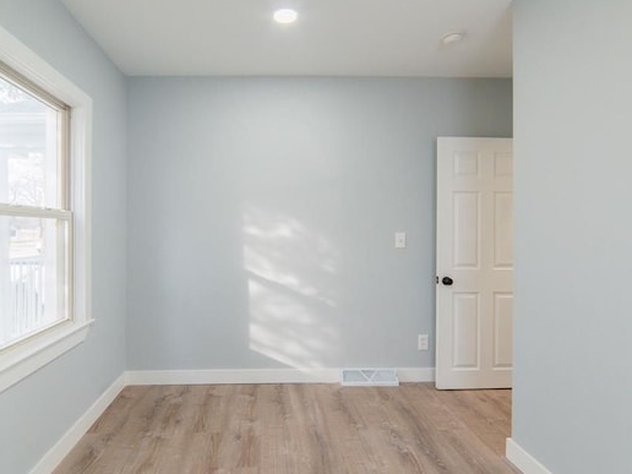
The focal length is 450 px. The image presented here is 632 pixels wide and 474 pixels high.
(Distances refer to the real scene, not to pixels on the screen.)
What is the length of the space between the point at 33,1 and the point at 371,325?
2991 mm

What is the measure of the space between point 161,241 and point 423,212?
2169 mm

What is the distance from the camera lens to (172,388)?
3604mm

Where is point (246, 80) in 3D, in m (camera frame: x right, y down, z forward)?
(-0.56, -1.27, 3.70)

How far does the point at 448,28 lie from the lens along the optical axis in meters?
2.78

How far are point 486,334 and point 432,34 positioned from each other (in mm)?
2298

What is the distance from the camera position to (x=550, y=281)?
6.83 feet

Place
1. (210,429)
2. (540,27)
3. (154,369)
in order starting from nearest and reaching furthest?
(540,27) → (210,429) → (154,369)

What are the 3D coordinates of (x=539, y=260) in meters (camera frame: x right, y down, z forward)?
(1.11, 0.12, 2.17)

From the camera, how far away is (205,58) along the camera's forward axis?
3311 mm

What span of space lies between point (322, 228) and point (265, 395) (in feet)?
4.54

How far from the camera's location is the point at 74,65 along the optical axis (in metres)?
2.72

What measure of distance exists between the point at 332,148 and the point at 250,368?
1.93 meters

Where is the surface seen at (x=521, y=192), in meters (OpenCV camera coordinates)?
(1.09, -0.23, 2.33)

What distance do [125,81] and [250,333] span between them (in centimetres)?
226

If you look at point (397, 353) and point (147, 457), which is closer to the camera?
point (147, 457)

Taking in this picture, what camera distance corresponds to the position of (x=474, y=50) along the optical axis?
3.12m

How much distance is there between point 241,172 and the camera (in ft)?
12.2

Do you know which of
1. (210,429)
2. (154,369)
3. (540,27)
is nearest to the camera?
(540,27)

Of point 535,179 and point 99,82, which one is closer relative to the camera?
point 535,179

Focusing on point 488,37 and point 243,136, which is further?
point 243,136

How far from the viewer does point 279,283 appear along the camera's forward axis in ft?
12.2

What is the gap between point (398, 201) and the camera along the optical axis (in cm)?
372
